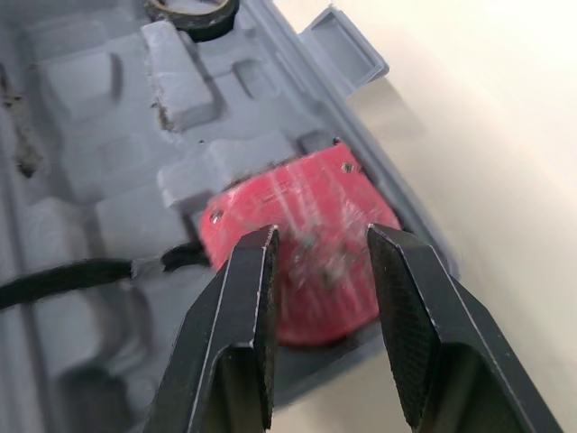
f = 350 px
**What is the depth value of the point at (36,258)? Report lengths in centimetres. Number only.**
10.7

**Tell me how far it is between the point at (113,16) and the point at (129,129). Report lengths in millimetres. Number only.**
66

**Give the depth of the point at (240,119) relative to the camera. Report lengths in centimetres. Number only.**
14.5

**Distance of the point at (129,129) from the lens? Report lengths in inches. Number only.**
5.5

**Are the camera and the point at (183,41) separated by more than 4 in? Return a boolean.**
true

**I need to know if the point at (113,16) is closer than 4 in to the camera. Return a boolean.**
false

